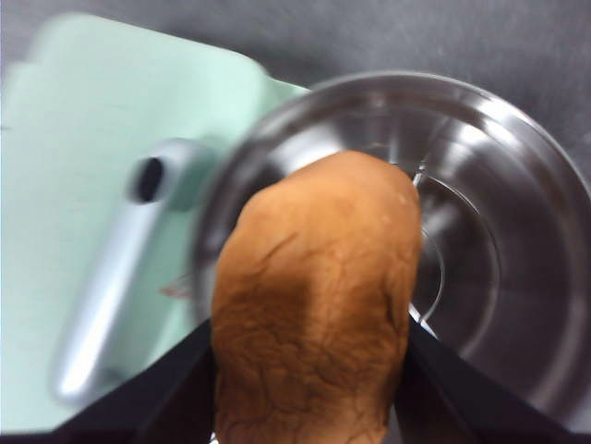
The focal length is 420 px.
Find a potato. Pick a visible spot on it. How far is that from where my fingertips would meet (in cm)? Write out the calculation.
Where the fingertips would meet: at (306, 320), depth ≈ 12.3 cm
Potato: at (314, 301), depth ≈ 8.1 cm
Ahead = object depth − fingertip depth = 8.1 − 12.3 = -4.2 cm
Right of the fingertips ≈ 0.1 cm
Down from the fingertips ≈ -1.4 cm
Straight-line distance = √(ahead² + right² + down²) = √((-4.2)² + 0.1² + (-1.4)²) = 4.4 cm
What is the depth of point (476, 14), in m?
0.295
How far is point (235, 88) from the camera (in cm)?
22.4
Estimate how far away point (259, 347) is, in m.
0.084
